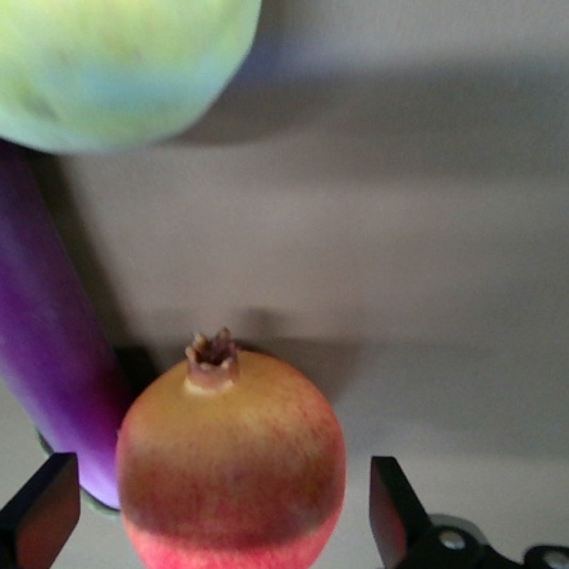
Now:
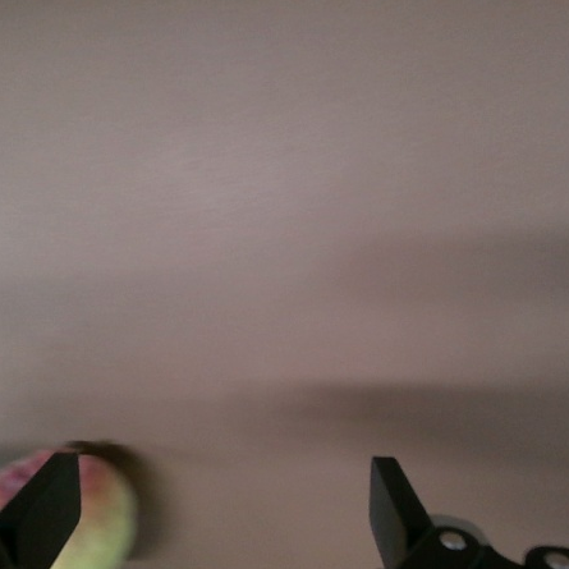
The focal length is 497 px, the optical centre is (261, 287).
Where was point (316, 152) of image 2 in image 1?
out of view
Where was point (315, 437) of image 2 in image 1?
out of view
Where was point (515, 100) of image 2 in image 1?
out of view
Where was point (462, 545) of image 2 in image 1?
on the gripper
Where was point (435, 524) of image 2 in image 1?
on the gripper
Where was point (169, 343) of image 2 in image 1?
out of view
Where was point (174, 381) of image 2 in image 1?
out of view
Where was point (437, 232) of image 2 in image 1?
out of view
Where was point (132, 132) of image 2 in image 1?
out of view
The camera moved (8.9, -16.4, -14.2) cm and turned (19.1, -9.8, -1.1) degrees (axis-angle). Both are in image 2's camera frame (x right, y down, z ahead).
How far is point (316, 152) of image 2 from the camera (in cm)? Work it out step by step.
Match in image 1: out of view, so can't triangulate
Estimated depth ≈ 23.2 cm
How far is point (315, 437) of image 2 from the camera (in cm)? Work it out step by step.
Match in image 1: out of view, so can't triangulate
Estimated depth ≈ 25.3 cm
